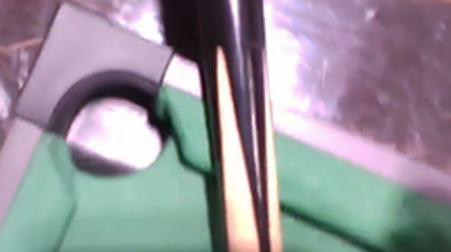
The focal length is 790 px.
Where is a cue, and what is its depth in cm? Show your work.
Location: (255, 223)
Opposite edges: (210, 132), (270, 127)
Span in the image = sqrt((270 - 210)**2 + (132 - 127)**2) = 60 px
Real span ~ 1.7 cm
Depth = focal length * real span / span in the image = 790 * 1.7 / 60 = 22.4 cm
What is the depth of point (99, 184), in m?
0.259
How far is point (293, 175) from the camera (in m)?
0.242
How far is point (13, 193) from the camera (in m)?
0.241
